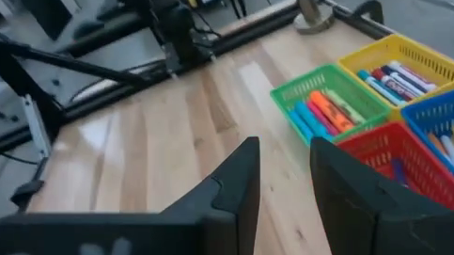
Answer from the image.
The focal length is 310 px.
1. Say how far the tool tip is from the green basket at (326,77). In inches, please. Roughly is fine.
Approx. 16in.
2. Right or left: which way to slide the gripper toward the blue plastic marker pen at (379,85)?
Right.
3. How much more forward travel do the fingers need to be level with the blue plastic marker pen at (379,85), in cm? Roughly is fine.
Approx. 33cm.
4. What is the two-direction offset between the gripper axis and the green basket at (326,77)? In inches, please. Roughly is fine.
Right 4in, then down 4in.
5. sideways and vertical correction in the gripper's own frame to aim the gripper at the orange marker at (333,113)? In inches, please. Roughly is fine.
Right 4in, then down 5in.
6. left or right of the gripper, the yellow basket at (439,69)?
Right.
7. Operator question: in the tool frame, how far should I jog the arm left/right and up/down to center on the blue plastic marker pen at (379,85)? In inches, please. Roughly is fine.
Right 7in, then down 3in.
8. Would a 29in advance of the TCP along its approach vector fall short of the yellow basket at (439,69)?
No.
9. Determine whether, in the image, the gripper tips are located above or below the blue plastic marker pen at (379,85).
Below.
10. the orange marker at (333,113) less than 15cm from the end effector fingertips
No.
